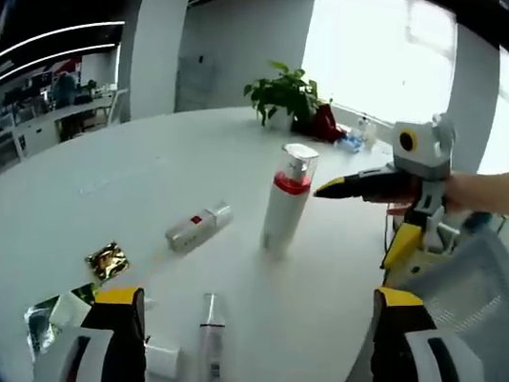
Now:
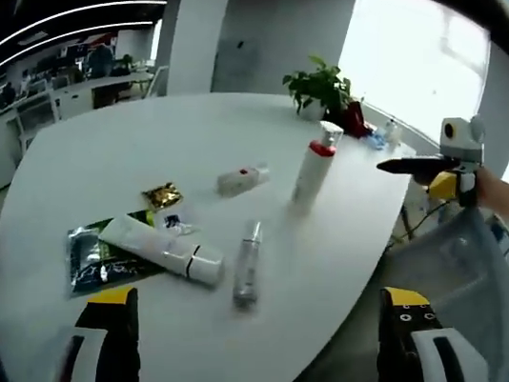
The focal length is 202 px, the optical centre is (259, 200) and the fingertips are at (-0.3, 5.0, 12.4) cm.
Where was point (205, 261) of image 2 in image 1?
[160, 350]
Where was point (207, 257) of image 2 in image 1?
[161, 346]
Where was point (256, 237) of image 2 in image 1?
[215, 320]
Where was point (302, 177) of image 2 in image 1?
[271, 221]
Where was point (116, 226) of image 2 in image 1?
[63, 308]
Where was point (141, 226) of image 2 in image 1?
[85, 308]
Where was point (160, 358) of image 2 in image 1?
out of view
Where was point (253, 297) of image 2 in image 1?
out of view
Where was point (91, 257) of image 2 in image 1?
[48, 343]
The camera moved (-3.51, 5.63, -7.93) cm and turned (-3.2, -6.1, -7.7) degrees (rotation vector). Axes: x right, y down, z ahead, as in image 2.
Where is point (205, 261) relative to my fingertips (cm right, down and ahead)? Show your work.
In image 1: (160, 350)
Lens distortion: too large to triangulate
Estimated depth ≈ 22.6 cm
Right of the camera ≈ -6.4 cm
Down from the camera ≈ 7.2 cm
From the fingertips = (right, down, depth) − fingertips = (-6.4, 7.2, 22.6) − (-0.3, 5.0, 12.4) = (-6.1, 2.2, 10.2) cm
Would closing now pinch that exact spot? no
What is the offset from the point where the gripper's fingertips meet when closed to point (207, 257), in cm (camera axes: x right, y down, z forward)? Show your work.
In image 1: (161, 346)
Lens distortion: too large to triangulate
Estimated depth ≈ 23.2 cm
Right of the camera ≈ -6.3 cm
Down from the camera ≈ 6.9 cm
From the fingertips = (right, down, depth) − fingertips = (-6.3, 6.9, 23.2) − (-0.3, 5.0, 12.4) = (-6.0, 1.9, 10.8) cm
Would closing now pinch that exact spot? no
